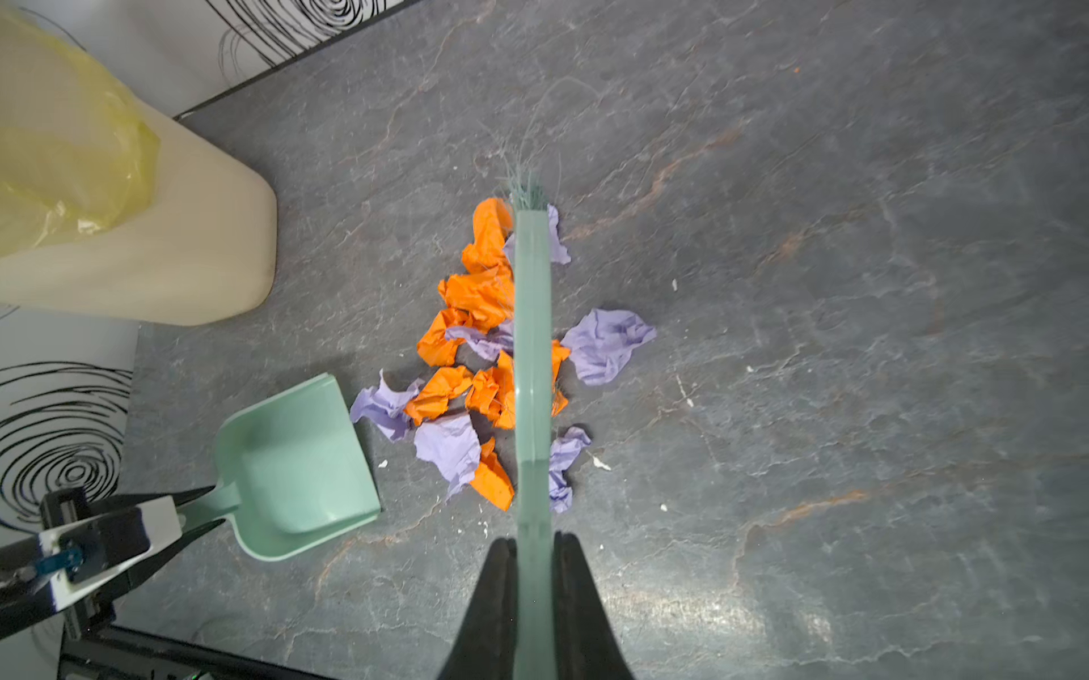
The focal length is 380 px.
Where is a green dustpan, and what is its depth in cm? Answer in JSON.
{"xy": [292, 494], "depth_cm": 39.0}
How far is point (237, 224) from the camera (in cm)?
44.2
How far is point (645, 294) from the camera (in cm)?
31.9
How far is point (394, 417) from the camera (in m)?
0.37
